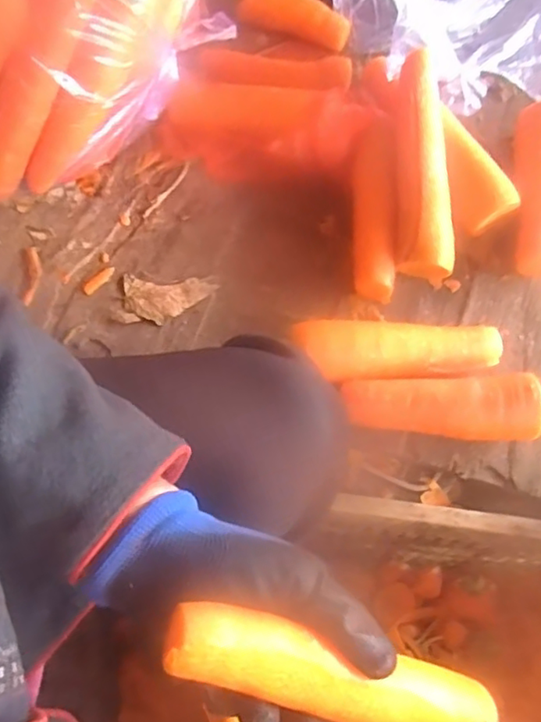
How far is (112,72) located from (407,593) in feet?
1.830

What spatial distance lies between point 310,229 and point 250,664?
44.5cm

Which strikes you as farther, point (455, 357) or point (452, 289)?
point (452, 289)

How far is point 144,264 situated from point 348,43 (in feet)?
1.100

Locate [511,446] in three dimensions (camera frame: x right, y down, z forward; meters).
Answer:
(0.210, 0.076, 0.500)

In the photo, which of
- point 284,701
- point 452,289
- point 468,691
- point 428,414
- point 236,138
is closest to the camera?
point 284,701

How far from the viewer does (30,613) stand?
0.331 m

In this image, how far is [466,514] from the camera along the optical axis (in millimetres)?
484

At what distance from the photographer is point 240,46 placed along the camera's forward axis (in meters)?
0.707

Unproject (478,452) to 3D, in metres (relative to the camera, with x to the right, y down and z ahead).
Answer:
(0.180, 0.080, 0.501)

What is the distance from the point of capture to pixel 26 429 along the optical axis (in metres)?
0.290

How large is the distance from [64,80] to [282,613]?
445 mm

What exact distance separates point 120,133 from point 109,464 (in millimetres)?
413

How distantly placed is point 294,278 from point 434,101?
0.193 metres

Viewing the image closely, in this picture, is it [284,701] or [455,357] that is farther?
[455,357]

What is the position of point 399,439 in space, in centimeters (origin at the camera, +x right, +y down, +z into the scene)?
(11.2, 6.9, 50.6)

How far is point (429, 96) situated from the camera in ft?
1.830

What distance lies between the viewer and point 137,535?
28.0 centimetres

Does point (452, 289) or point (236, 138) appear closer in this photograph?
point (452, 289)

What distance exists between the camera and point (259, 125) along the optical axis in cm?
63.5

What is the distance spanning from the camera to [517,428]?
477 mm

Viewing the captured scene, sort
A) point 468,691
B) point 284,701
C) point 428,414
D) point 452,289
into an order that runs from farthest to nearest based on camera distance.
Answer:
point 452,289
point 428,414
point 468,691
point 284,701

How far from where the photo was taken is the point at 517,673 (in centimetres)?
53.8
